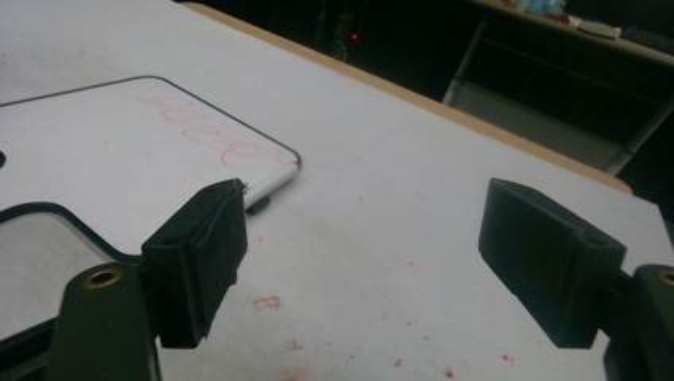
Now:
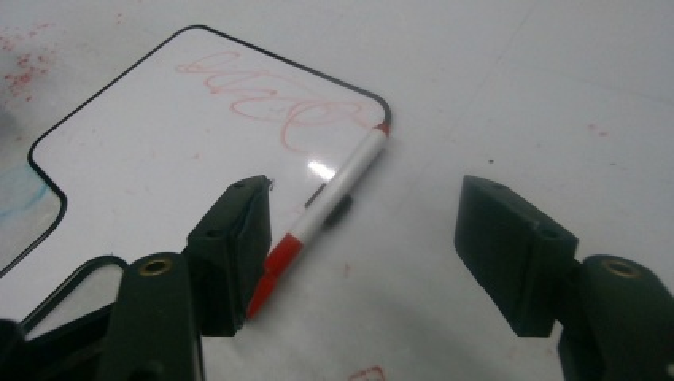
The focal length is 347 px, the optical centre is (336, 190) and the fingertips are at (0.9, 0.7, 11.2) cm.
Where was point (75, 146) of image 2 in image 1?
[23, 124]
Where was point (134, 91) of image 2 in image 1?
[92, 102]
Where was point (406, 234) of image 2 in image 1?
[304, 226]
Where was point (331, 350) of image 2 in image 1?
[242, 284]
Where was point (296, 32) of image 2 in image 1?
[240, 103]
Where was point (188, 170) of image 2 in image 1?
[138, 162]
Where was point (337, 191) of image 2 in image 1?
[260, 192]
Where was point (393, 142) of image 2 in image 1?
[300, 177]
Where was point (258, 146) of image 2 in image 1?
[201, 159]
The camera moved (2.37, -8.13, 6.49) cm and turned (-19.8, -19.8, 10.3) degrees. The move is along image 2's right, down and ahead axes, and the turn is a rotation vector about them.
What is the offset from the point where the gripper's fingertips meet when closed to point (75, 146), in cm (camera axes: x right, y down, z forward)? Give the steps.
In image 1: (23, 124)
Lens distortion: small
Without the rotation = (23, 124) rotated by (19.8, 19.8, -10.3) degrees = (161, 59)
Disparity in y = 59 - 146 = -87 px
Pixels from centre = 59 - 190 = -131 px
Depth = (focal length * move down - pixels from centre * move ahead) / disparity = (347 * (-8.13) - (-131) * 6.49) / (-87) = (-2821.11 - (-850.19)) / (-87) = -1970.92 / (-87) = 22.7 cm
Right of the camera ≈ -17.3 cm
Down from the camera ≈ -2.9 cm
From the fingertips = (right, down, depth) - fingertips = (-17.3, -2.9, 22.7) - (0.9, 0.7, 11.2) = (-18.2, -3.6, 11.5) cm
Would closing now pinch that exact spot? no
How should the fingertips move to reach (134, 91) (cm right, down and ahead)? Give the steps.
In image 1: (92, 102)
Lens distortion: small
Without the rotation = (92, 102) rotated by (19.8, 19.8, -10.3) degrees = (202, 21)
Disparity in y = 21 - 91 = -70 px
Pixels from centre = 21 - 190 = -169 px
Depth = (focal length * move down - pixels from centre * move ahead) / disparity = (347 * (-8.13) - (-169) * 6.49) / (-70) = (-2821.11 - (-1096.81)) / (-70) = -1724.3 / (-70) = 24.6 cm
Right of the camera ≈ -14.5 cm
Down from the camera ≈ -7.1 cm
From the fingertips = (right, down, depth) - fingertips = (-14.5, -7.1, 24.6) - (0.9, 0.7, 11.2) = (-15.4, -7.8, 13.4) cm
Would closing now pinch that exact spot? no
